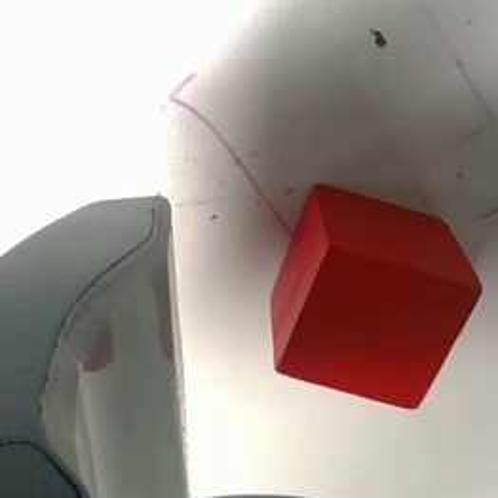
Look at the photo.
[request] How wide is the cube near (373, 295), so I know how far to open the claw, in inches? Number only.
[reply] 2.0
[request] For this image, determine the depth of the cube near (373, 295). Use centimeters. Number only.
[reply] 18.2
